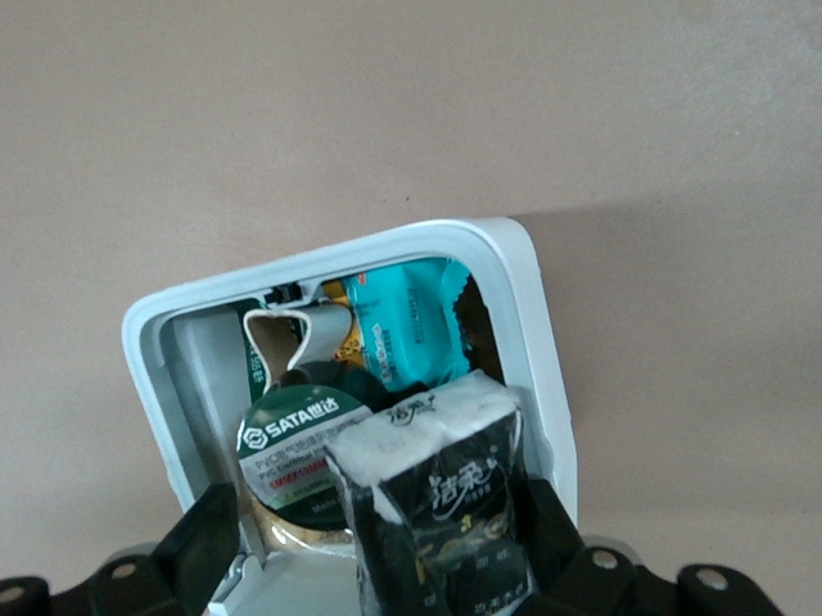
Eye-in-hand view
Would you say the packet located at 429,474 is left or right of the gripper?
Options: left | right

right

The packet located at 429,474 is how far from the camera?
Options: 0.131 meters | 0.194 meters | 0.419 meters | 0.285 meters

0.131 meters

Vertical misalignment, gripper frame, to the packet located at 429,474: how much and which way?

0.020 meters up

